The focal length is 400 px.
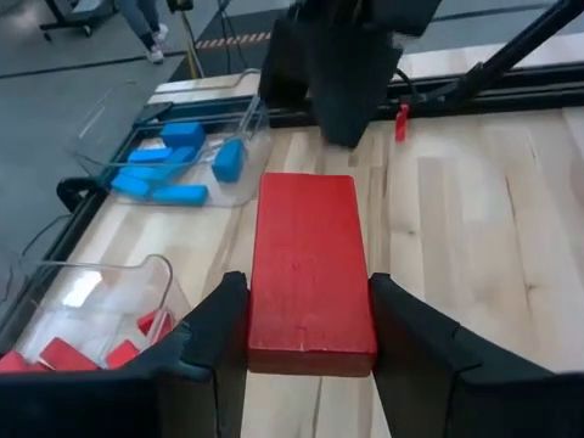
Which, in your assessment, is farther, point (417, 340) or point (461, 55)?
point (461, 55)

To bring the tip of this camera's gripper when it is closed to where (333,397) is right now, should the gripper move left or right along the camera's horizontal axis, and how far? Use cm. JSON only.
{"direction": "right", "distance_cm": 3.1}

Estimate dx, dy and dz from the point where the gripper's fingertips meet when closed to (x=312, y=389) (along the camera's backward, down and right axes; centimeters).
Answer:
(-23.4, 12.9, 1.2)

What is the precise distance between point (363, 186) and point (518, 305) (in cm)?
21.4

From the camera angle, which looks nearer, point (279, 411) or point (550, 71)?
point (279, 411)

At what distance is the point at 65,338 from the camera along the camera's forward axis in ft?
1.406

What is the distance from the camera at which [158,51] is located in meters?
3.040

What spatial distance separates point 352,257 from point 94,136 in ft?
1.948

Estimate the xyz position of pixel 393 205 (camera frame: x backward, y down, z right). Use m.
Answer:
(-0.466, -0.016, 0.118)

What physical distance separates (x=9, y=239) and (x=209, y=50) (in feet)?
5.973

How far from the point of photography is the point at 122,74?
299.4cm

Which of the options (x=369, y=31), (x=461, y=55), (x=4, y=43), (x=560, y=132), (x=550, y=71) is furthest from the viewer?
(x=4, y=43)

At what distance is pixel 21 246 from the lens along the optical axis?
188.7 centimetres

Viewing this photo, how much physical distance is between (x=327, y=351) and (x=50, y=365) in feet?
1.365

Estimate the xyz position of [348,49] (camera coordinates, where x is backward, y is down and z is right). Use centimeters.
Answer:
(-17.2, -7.3, 2.4)

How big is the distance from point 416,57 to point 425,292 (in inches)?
17.50

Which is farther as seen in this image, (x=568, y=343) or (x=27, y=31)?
(x=27, y=31)

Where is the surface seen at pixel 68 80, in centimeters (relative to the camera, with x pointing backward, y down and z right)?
(-314.6, -113.7, -183.9)

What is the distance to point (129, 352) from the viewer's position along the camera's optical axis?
1.250ft

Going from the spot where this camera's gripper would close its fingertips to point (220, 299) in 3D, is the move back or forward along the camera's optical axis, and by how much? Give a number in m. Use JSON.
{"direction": "back", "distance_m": 0.023}

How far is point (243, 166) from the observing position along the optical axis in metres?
0.563

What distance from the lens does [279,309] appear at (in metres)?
0.093

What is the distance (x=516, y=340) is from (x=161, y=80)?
288.1cm

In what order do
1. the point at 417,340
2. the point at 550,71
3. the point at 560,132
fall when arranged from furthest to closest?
the point at 550,71
the point at 560,132
the point at 417,340

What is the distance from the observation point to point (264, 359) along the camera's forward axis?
0.089m

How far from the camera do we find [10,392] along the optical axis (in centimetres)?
3.4

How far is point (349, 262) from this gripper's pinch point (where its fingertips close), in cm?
1.5
